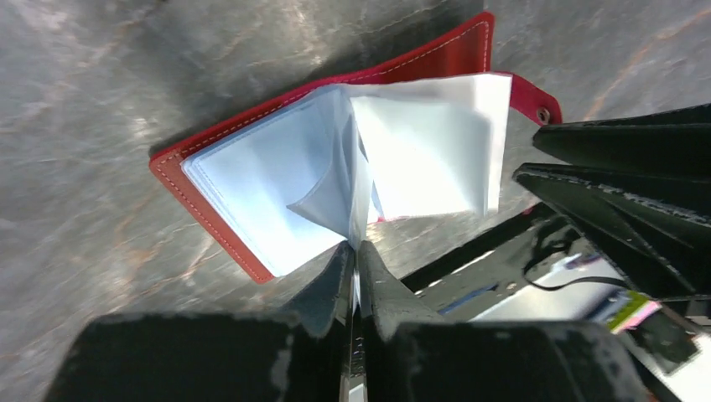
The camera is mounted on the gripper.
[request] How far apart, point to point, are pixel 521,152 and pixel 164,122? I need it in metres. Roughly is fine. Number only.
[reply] 0.22
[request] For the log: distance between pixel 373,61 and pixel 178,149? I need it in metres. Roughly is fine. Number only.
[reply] 0.09
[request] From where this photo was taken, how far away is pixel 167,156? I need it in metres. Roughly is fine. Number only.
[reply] 0.15
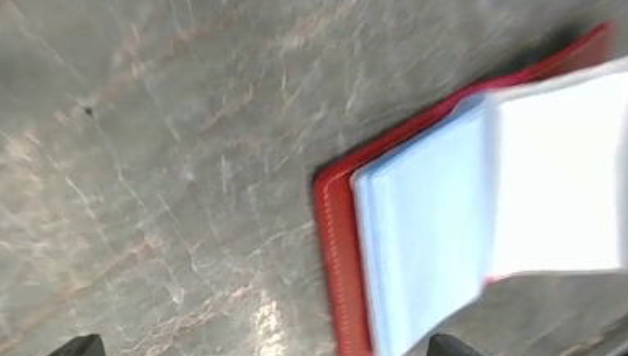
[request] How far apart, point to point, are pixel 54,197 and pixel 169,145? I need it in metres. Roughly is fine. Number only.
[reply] 0.04
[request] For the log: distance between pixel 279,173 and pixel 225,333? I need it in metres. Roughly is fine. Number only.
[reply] 0.06
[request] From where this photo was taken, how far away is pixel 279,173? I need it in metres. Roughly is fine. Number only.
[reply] 0.24
